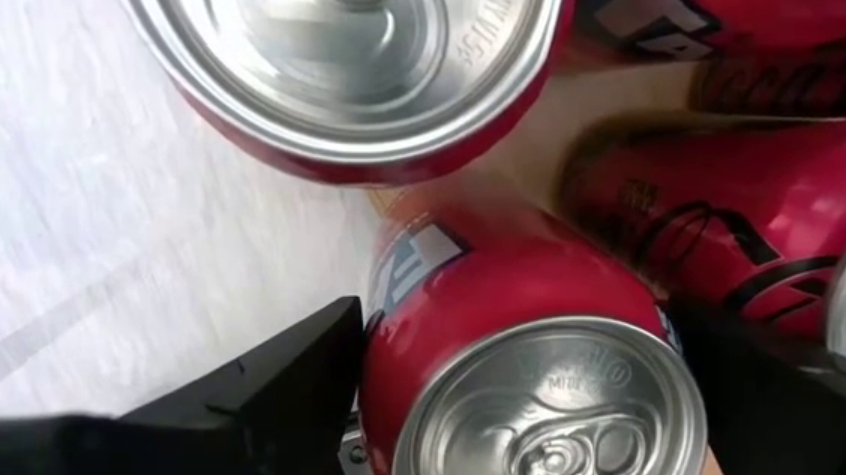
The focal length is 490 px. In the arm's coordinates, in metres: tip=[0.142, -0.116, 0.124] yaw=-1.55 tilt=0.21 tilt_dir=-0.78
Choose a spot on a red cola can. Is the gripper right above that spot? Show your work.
Red cola can: at (530, 400)
Going straight down, the gripper lands at: (509, 324)
Offset right in the picture ≈ -0.004 m
Offset up in the picture ≈ -0.001 m
Picture right, in the arm's axes = (cos(yaw), sin(yaw)) = (cos(-1.55), sin(-1.55)) = (0.021, -1.000)
Picture up, in the arm's axes = (-sin(yaw), cos(yaw)) = (1.000, 0.021)
Move = offset right × picture right + offset up × picture up = -0.004 × (0.021, -1.000) + (-0.001) × (1.000, 0.021) = (-0.001, 0.004) m
Goal = tip + move = (0.142, -0.116) + (-0.001, 0.004) = (0.141, -0.112) m
Distance to move = √((-0.001)² + 0.004²) = 0.004 m
Lined up (within 0.02 m)? 0.004 < 0.02, so yes
